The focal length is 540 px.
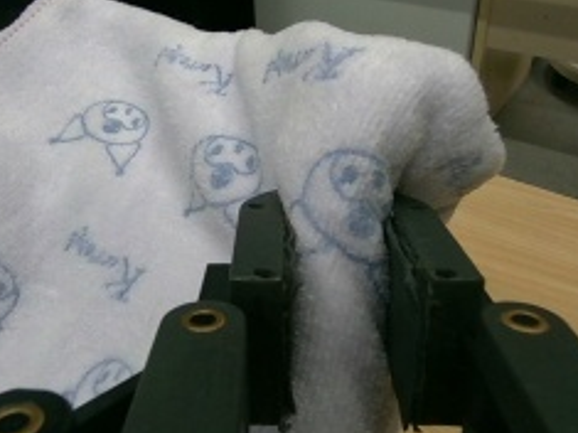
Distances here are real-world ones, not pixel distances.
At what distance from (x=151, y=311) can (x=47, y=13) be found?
120mm

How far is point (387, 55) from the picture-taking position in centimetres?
9.3

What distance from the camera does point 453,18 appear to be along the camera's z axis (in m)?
1.34

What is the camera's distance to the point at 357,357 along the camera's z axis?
0.282 ft

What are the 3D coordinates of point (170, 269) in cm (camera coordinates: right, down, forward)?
(-2.4, 1.1, 10.7)

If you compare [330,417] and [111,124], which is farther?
[111,124]

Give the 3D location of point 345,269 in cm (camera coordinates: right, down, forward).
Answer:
(0.9, 0.9, 8.8)

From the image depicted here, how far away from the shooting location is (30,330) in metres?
0.11

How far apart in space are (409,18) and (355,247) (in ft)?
4.69

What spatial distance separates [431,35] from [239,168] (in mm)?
1408

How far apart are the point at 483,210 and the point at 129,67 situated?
0.37 metres

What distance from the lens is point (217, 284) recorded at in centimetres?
8.4

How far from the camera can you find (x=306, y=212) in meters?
0.09

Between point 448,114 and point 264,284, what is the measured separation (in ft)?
0.15

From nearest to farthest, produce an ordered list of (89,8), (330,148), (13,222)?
(330,148) → (13,222) → (89,8)

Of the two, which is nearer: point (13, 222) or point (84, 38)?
point (13, 222)

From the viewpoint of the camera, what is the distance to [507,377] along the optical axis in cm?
6.1

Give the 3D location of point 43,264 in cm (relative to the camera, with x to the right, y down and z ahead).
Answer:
(-5.4, 1.0, 11.7)

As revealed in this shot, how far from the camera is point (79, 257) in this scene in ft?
0.38

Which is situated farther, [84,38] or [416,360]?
[84,38]

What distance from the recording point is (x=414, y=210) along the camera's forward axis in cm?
9.5

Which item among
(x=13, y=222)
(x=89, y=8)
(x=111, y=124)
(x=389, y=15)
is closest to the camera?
(x=13, y=222)

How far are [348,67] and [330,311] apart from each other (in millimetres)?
42
